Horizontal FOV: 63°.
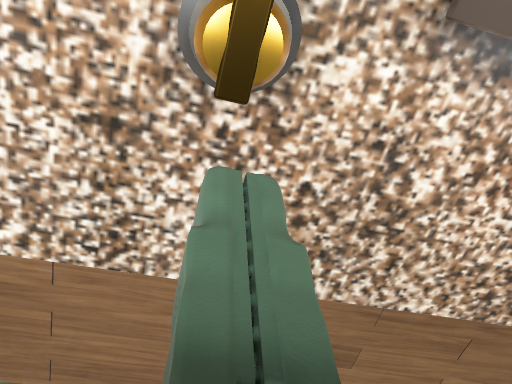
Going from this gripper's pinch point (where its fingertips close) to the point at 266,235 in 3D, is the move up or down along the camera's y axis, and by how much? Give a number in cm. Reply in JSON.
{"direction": "down", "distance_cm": 1.7}

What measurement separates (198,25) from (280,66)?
39 millimetres

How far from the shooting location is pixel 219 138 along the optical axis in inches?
9.42

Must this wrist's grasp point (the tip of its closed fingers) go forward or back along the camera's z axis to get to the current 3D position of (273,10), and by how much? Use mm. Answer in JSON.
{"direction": "forward", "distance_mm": 26}

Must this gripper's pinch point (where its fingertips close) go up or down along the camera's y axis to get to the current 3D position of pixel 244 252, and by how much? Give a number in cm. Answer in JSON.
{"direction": "down", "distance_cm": 2.0}

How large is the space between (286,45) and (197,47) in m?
0.04

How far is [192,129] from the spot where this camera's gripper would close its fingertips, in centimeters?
9.8

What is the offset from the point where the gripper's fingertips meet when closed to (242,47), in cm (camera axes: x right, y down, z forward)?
(0.2, -5.3, 2.9)

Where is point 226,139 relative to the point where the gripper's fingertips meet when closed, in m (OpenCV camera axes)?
(-0.010, -0.023, 0.094)

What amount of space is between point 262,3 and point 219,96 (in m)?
0.04

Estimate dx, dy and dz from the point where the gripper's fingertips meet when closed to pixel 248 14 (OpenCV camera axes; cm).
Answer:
(0.4, -6.4, 2.2)

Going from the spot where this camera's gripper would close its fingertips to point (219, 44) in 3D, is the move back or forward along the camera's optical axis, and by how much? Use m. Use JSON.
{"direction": "forward", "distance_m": 0.028}

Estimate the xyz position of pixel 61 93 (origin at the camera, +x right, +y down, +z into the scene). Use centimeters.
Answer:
(-10.2, -5.2, 22.0)

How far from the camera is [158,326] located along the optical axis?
1565mm

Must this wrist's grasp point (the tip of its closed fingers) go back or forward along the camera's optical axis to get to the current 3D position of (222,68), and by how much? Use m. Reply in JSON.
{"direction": "forward", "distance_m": 0.032}

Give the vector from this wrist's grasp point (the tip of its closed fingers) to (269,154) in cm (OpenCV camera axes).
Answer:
(1.5, -1.5, 10.1)

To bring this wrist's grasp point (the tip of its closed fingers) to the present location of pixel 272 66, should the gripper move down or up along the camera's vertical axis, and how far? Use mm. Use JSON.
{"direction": "up", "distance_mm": 47}

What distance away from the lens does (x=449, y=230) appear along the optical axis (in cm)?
28.5

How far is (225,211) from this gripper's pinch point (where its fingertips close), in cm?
4.5

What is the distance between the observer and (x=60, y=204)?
0.831 feet
